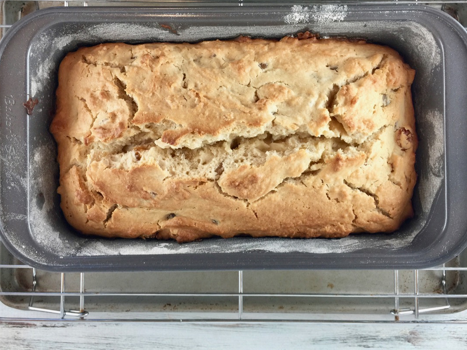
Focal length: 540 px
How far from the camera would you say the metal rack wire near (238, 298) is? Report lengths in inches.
14

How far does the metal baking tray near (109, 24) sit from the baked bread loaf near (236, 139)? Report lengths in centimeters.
10

